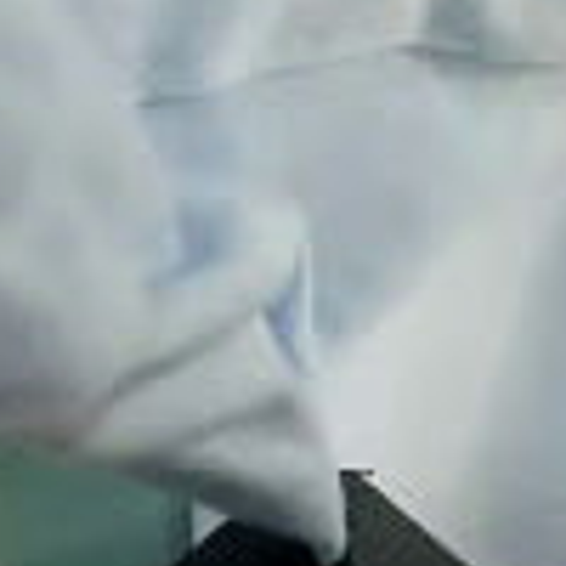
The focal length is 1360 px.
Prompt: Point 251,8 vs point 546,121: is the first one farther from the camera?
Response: no

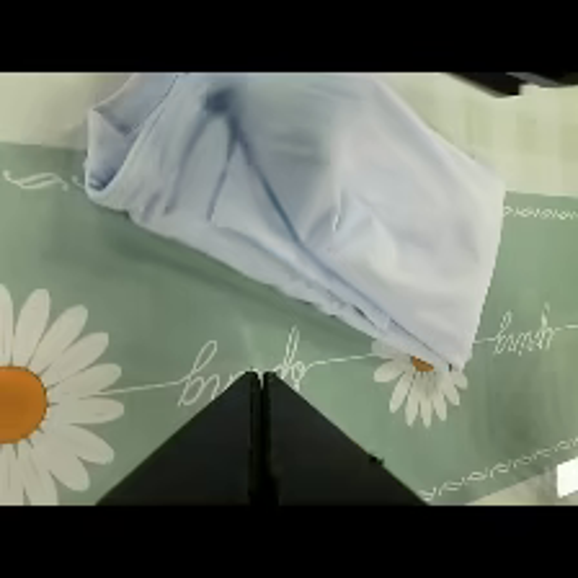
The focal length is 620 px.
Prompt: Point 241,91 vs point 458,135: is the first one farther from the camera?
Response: no

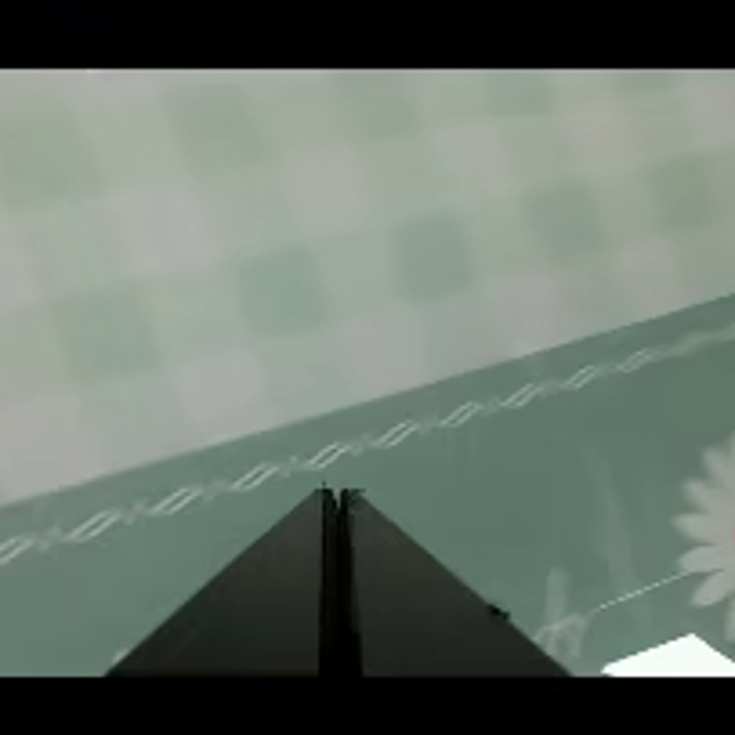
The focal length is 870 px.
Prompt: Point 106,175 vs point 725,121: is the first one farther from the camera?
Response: no

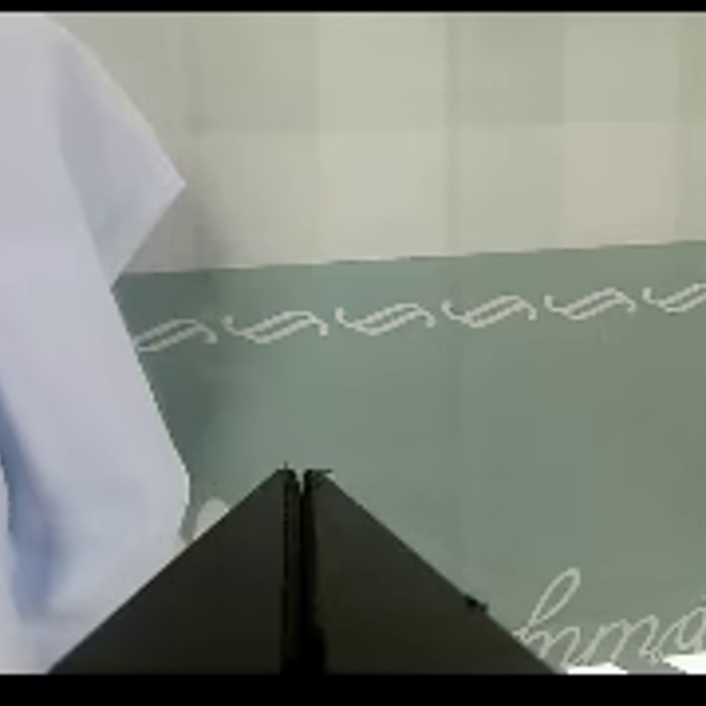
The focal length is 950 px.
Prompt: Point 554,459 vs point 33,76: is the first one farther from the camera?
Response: yes

